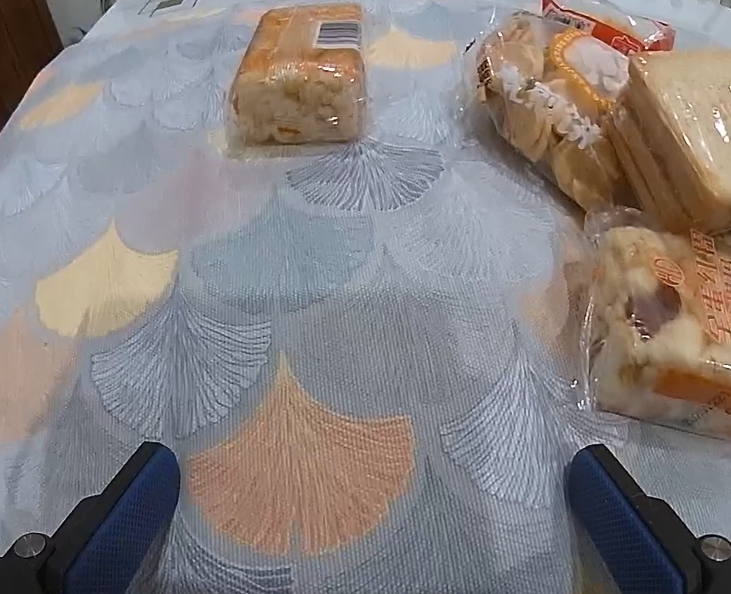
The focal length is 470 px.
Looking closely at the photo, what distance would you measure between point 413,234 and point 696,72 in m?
0.108

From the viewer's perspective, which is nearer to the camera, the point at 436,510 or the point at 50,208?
the point at 436,510

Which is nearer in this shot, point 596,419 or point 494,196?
point 596,419

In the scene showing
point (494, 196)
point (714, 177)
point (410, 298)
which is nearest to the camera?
point (714, 177)

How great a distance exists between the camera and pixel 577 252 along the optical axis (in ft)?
0.469

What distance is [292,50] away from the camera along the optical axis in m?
0.159

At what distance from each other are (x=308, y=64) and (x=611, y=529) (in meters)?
0.169

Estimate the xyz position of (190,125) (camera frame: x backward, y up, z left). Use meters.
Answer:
(-0.185, 0.077, 0.077)

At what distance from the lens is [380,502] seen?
10.1 cm

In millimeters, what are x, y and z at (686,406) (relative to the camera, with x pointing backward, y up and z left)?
(-96, -27, -83)

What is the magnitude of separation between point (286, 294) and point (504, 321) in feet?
0.208

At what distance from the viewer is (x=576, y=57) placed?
0.150m

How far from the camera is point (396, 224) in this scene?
0.149 metres

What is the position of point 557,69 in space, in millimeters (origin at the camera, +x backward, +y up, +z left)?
(-147, 85, -71)

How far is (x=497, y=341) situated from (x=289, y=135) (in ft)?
0.355

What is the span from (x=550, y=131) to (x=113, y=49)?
27.7cm

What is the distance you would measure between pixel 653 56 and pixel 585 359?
3.78 inches

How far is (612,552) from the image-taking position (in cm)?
7.6

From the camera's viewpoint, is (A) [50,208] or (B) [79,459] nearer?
(B) [79,459]

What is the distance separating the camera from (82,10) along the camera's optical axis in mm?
1269

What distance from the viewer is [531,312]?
130 millimetres

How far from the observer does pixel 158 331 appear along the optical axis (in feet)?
0.420

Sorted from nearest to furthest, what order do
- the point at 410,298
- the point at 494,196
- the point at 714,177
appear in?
the point at 714,177
the point at 410,298
the point at 494,196
